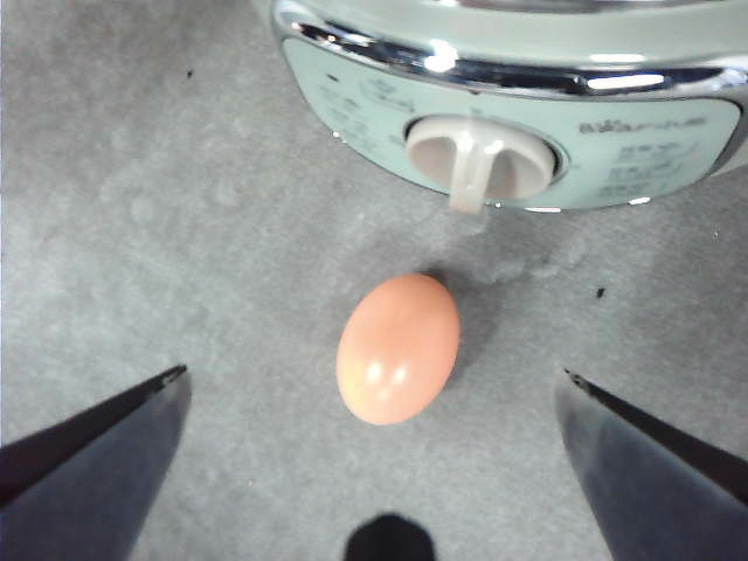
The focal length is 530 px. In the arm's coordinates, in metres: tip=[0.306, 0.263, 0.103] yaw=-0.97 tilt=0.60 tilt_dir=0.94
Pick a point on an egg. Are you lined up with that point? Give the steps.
Egg: pixel (399, 345)
Spot straight below the gripper: (414, 380)
Error right in the image ≈ -0.005 m
Error up in the image ≈ 0.012 m
Image right, in the arm's axes = (cos(yaw), sin(yaw)) = (cos(-0.97), sin(-0.97)) = (0.565, -0.825)
Image up, in the arm's axes = (-sin(yaw), cos(yaw)) = (0.825, 0.565)
Move = error right × image right + error up × image up = -0.005 × (0.565, -0.825) + 0.012 × (0.825, 0.565) = (0.007, 0.011) m
Target = tip + move = (0.306, 0.263) + (0.007, 0.011) = (0.313, 0.274) m
Distance to move = √(0.007² + 0.011²) = 0.013 m
Lined up (within 0.02 m)? 0.013 < 0.02, so yes
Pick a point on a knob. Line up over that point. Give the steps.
Knob: pixel (482, 158)
Spot straight below the gripper: (414, 380)
Error right in the image ≈ 0.026 m
Error up in the image ≈ 0.051 m
Image right, in the arm's axes = (cos(yaw), sin(yaw)) = (cos(-0.97), sin(-0.97)) = (0.565, -0.825)
Image up, in the arm's axes = (-sin(yaw), cos(yaw)) = (0.825, 0.565)
Move = error right × image right + error up × image up = 0.026 × (0.565, -0.825) + 0.051 × (0.825, 0.565) = (0.057, 0.007) m
Target = tip + move = (0.306, 0.263) + (0.057, 0.007) = (0.363, 0.270) m
Distance to move = √(0.057² + 0.007²) = 0.057 m
Lined up before moving (within 0.02 m)? 0.057 ≥ 0.02, so no
